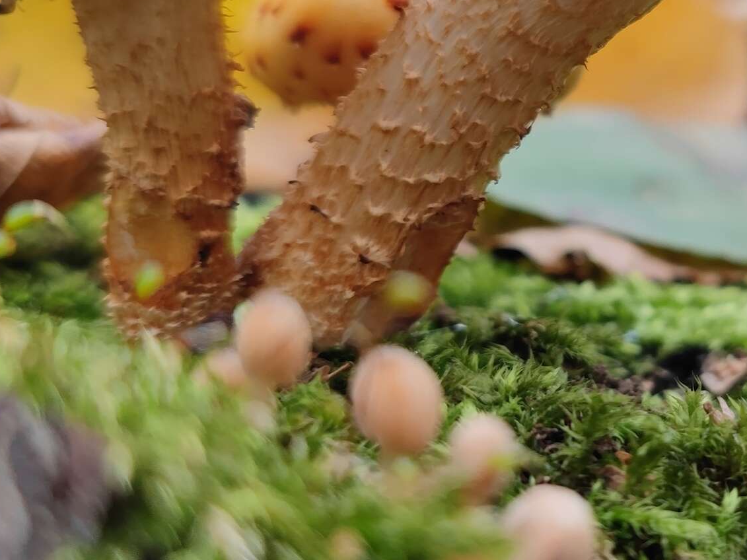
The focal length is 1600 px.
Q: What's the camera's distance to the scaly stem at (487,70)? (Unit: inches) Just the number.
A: 6.8
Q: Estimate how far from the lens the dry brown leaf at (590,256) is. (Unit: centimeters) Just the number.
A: 24.8
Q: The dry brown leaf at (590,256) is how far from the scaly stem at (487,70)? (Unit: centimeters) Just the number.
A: 8.1
